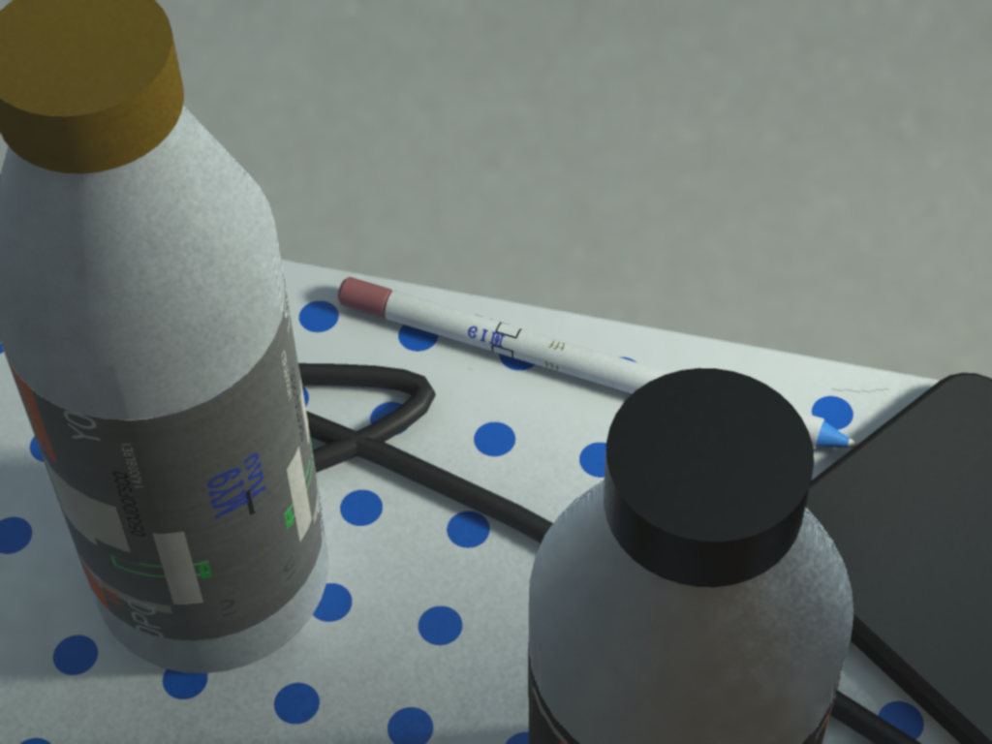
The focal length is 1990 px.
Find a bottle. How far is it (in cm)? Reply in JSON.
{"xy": [691, 579], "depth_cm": 28.8}
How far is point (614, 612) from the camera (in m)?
0.301
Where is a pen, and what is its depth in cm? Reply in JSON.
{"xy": [527, 345], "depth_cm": 46.5}
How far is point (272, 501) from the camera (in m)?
0.386
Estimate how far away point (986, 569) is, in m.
0.427
